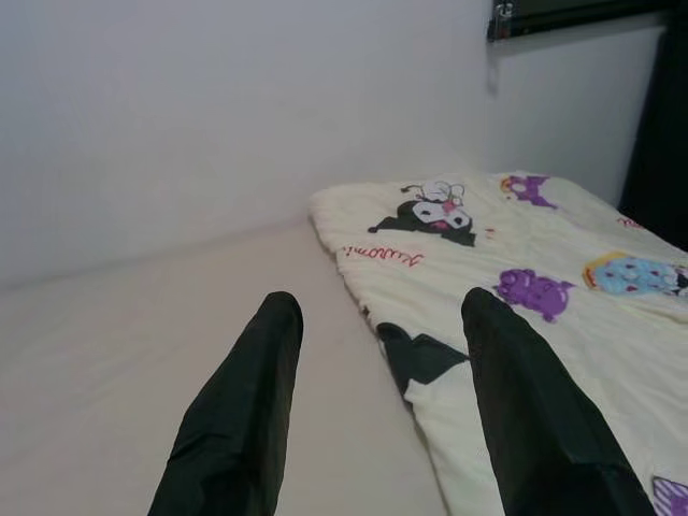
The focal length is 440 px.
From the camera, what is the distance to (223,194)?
0.912m

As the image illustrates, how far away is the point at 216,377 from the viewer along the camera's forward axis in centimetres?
7.1

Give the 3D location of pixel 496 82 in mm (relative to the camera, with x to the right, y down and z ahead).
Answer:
(339, -401, 1005)

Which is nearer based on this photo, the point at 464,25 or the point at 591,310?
the point at 591,310

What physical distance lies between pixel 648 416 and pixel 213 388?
530 millimetres

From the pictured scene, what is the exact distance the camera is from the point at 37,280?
2.853ft

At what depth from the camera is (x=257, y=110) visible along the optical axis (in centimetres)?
86.4

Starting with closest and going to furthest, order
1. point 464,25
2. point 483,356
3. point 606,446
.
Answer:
point 606,446
point 483,356
point 464,25

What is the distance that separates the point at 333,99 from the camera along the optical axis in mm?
902

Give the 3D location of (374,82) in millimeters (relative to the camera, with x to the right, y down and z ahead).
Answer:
(55, -364, 915)

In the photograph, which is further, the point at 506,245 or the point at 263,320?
the point at 506,245

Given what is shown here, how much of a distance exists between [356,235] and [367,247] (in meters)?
0.044

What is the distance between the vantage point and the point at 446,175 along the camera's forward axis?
0.974m

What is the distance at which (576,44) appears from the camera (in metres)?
1.027

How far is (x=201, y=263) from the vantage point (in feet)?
2.840

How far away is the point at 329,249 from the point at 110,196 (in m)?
0.438

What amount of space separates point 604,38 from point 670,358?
85.7cm

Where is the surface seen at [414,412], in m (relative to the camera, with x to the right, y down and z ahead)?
(0.078, 0.181, 0.514)

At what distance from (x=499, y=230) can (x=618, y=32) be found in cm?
64.3

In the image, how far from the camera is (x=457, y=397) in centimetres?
50.7

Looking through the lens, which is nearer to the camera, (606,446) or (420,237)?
(606,446)

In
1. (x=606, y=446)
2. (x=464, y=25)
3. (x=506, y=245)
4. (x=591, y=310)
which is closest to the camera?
(x=606, y=446)

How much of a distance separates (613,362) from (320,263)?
0.494 meters
